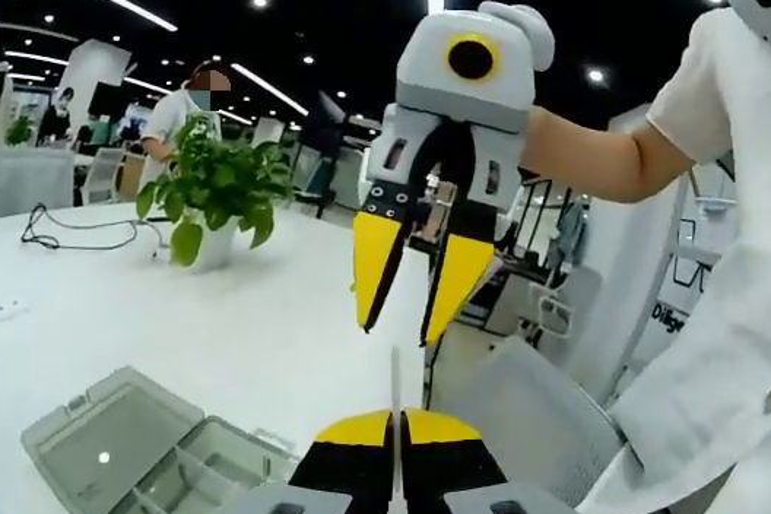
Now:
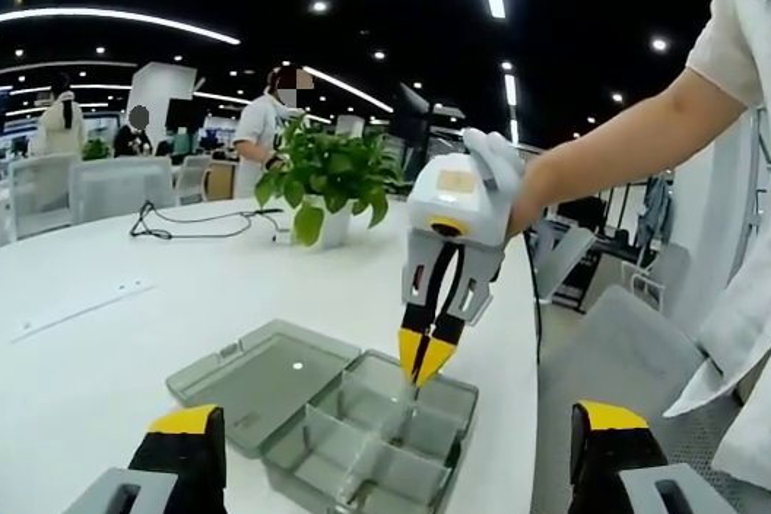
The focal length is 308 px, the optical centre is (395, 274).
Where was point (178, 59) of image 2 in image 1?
[117, 39]
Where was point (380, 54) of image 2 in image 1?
[309, 59]
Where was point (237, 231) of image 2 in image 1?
[121, 243]
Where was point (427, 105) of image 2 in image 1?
[343, 115]
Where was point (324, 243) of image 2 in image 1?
[205, 263]
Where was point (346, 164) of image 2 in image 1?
[230, 177]
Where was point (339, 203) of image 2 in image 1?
[220, 220]
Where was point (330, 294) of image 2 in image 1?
[196, 328]
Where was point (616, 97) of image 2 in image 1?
hidden
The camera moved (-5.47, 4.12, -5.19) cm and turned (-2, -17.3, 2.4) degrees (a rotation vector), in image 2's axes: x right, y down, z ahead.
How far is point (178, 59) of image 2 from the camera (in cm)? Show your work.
Same point in image 1: (117, 39)
Lens distortion: too large to triangulate
Estimated depth ≈ 339.6 cm
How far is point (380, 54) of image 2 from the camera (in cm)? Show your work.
Same point in image 1: (309, 59)
Lens distortion: too large to triangulate
Estimated depth ≈ 381.4 cm
